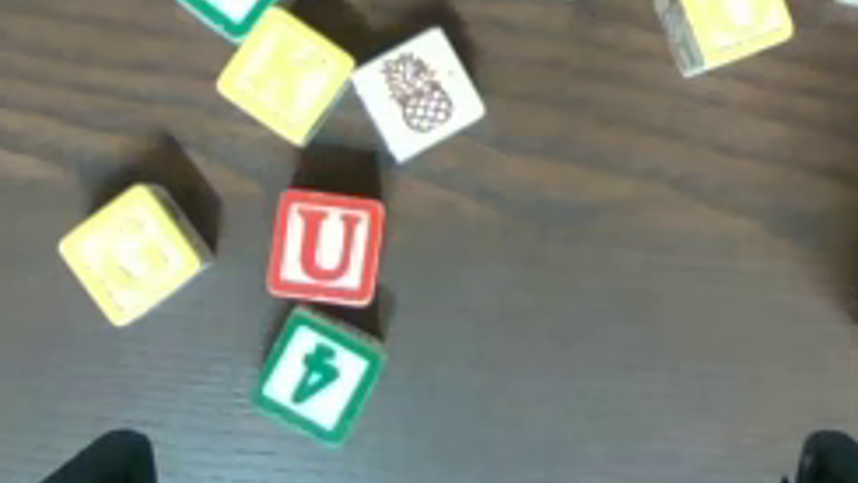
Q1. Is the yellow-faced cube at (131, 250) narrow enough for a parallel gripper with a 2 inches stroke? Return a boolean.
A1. true

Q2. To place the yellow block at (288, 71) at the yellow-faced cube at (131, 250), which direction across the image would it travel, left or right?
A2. left

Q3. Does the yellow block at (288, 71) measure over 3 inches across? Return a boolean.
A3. false

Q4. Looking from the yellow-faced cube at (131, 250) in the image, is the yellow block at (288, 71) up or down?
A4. up

